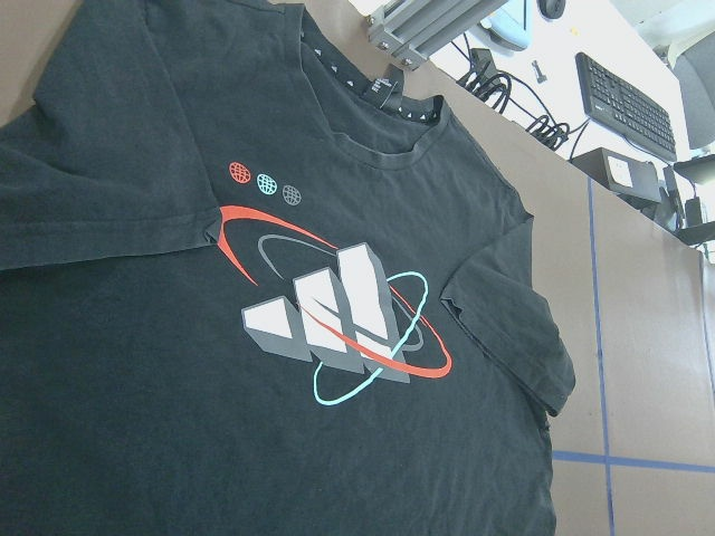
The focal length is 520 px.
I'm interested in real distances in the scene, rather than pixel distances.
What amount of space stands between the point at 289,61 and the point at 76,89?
17.8cm

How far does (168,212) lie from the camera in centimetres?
35.0

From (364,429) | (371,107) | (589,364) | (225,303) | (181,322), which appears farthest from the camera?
(589,364)

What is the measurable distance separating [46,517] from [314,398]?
18.3cm

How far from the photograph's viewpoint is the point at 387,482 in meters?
0.418

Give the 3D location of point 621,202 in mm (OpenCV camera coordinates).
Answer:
(425, -110, 837)

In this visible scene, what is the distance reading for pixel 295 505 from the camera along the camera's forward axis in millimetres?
364

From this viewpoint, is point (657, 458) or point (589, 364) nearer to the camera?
point (589, 364)

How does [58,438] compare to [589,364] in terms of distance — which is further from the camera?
[589,364]

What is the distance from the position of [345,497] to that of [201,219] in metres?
0.231

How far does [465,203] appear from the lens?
0.564m

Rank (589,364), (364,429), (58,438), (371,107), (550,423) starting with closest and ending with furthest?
(58,438) → (364,429) → (371,107) → (550,423) → (589,364)

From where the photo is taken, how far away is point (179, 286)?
0.347 m

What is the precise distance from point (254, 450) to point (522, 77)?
828 millimetres

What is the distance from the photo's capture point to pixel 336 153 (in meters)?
0.459

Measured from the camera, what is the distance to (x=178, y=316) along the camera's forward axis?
1.121 ft

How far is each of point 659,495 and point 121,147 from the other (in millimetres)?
781

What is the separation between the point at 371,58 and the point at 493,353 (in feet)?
1.055

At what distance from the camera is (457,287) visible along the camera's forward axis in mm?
520

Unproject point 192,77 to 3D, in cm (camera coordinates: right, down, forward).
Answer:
(-12.3, -14.4, 38.6)

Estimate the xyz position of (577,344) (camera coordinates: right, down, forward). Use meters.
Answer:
(0.277, 0.093, 0.657)

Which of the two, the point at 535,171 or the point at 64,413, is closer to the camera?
the point at 64,413

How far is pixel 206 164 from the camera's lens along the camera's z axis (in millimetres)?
378
